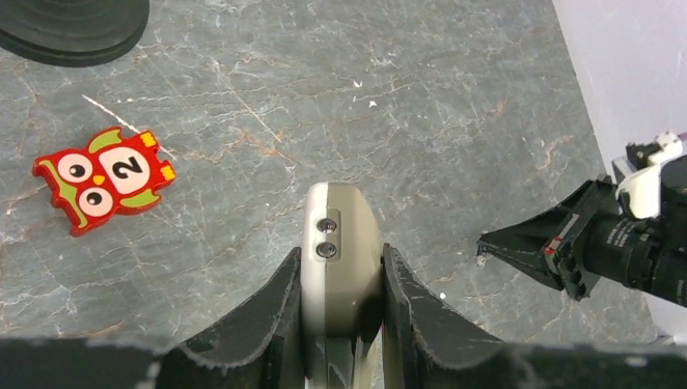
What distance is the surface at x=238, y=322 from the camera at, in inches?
3.4 inches

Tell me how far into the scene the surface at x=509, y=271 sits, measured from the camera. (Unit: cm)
51.0 centimeters

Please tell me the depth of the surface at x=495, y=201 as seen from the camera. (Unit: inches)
20.9 inches

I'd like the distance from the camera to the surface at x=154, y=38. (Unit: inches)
13.2 inches

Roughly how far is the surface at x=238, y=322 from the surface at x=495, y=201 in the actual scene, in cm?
48.7 centimeters

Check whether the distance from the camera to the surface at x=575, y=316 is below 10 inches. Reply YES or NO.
NO

